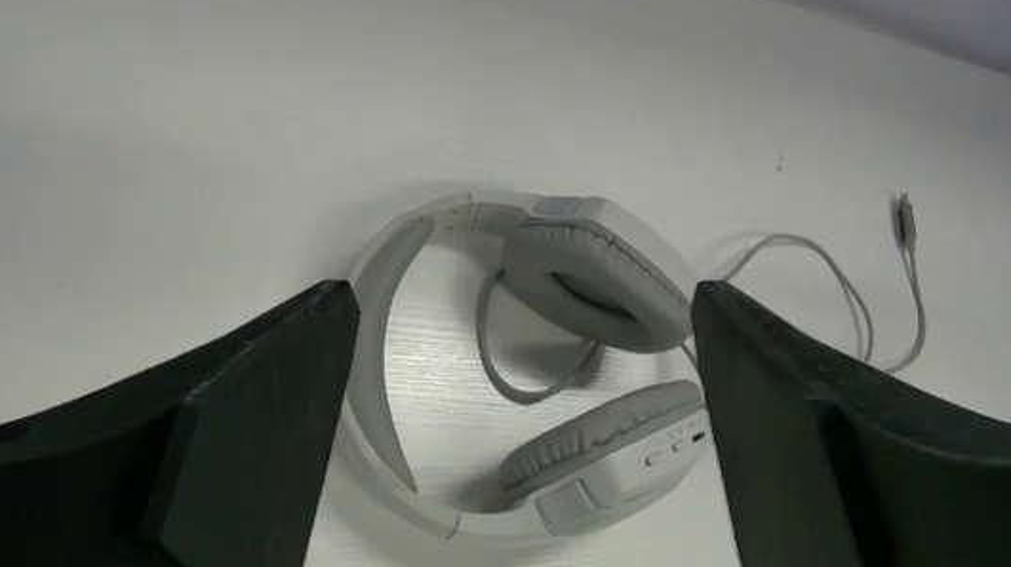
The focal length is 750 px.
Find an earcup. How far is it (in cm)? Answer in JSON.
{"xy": [627, 419], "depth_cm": 36.3}
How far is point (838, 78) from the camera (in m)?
0.709
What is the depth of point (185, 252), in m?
0.389
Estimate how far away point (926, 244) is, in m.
0.664
